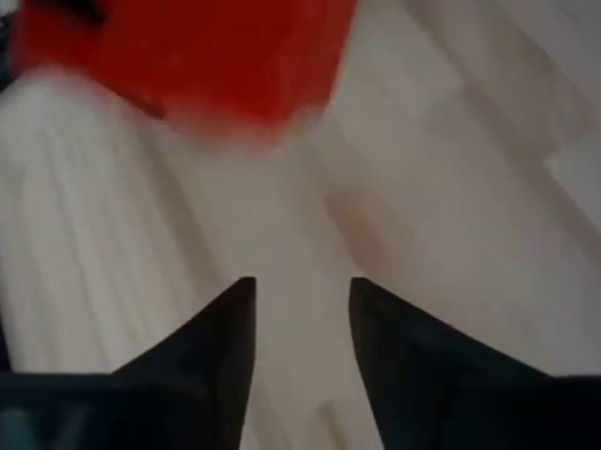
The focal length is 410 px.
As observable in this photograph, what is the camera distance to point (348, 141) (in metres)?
0.334

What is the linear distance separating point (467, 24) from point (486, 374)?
1.078 ft

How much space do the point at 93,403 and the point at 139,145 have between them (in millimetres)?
418

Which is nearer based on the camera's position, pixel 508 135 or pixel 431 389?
pixel 431 389

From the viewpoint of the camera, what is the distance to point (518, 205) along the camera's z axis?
0.933 feet

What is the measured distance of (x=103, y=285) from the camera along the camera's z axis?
15.48 inches

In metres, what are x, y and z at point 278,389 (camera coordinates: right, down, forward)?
(-0.018, 0.129, 0.315)

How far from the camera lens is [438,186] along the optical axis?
30.4 centimetres

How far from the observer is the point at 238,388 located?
0.252 ft

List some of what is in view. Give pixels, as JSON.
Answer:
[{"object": "red basket", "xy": [188, 56]}]

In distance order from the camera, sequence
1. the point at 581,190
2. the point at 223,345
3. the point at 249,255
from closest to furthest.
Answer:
the point at 223,345 → the point at 581,190 → the point at 249,255

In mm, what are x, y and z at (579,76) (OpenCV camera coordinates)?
(189, -101, 287)

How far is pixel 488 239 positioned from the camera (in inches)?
11.29

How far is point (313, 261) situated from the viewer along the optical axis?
32.5 centimetres

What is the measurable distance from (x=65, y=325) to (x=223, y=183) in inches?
8.90

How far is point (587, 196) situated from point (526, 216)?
3.7 centimetres

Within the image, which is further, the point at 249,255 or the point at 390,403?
the point at 249,255

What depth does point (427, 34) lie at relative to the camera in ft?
1.079
